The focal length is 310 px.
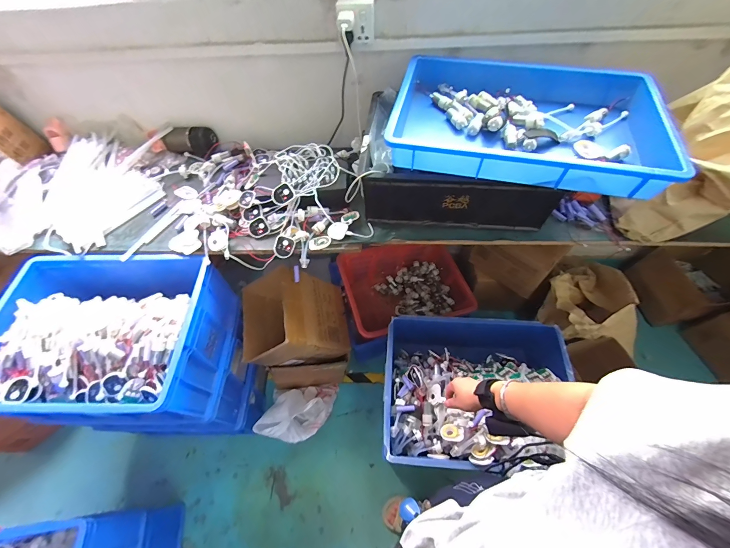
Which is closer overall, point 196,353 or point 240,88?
point 196,353

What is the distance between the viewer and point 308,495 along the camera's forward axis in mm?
1192

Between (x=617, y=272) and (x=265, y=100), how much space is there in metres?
1.367

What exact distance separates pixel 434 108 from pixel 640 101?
537mm

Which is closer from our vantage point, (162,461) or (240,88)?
(240,88)

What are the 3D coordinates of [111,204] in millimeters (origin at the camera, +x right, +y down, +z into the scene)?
(-794, -217, 971)

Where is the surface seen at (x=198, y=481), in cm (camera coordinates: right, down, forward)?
(-65.5, 81.8, 122.4)

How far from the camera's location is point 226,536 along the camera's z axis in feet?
3.771

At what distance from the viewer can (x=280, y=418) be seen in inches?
43.92

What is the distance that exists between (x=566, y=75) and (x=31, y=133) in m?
1.716

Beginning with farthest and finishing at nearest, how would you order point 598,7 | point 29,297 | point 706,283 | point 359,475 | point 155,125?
point 706,283 > point 359,475 > point 155,125 > point 29,297 > point 598,7

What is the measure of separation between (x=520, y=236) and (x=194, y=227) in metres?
0.915

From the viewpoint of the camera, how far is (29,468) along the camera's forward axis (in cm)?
128.9

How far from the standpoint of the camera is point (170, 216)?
0.954m

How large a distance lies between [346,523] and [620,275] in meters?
1.353

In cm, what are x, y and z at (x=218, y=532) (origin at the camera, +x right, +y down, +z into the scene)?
(-54.5, 96.2, 115.6)

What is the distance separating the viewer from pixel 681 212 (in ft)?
2.383

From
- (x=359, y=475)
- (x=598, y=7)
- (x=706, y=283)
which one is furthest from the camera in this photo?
(x=706, y=283)

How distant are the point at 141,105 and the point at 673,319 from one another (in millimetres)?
2239

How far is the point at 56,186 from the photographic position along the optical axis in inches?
38.90

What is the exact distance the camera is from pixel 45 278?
36.52 inches

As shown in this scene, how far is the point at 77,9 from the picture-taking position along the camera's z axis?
848mm

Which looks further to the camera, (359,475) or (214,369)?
(359,475)
